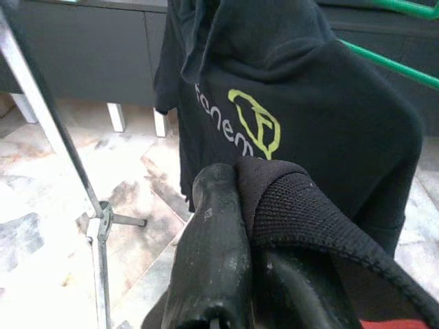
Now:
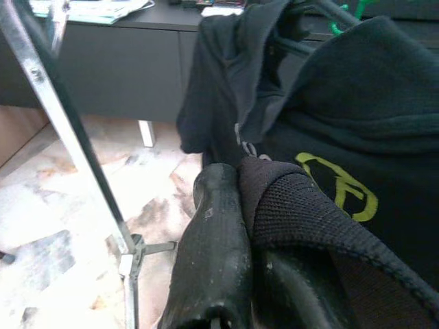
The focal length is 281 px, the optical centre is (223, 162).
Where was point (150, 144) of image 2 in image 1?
[120, 130]
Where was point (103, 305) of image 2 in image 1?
[74, 281]
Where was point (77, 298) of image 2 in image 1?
[47, 276]
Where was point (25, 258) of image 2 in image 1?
out of view
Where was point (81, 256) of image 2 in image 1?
[50, 236]
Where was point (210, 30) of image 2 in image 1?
out of view
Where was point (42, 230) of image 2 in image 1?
[8, 214]
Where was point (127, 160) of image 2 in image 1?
[97, 144]
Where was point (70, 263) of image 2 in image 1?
[39, 244]
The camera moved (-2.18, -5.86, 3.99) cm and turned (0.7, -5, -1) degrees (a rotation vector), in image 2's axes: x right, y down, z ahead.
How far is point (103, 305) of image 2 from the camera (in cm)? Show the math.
Same point in image 1: (74, 281)
Lens distortion: small
Without the rotation = (74, 281) rotated by (-0.7, 5, 1) degrees = (101, 278)
Disparity in y = 278 − 305 = -27 px
Pixels from centre = 278 − 162 = 116 px
Depth = (focal length × move down − pixels from centre × move ahead) ÷ disparity = (281 × (-5.86) − 116 × 3.99) ÷ (-27) = (-1646.66 − 462.84) ÷ (-27) = -2109.5 ÷ (-27) = 78.1 cm
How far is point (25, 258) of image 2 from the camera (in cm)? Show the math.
Same point in image 1: out of view, so can't triangulate
Estimated depth ≈ 85.9 cm
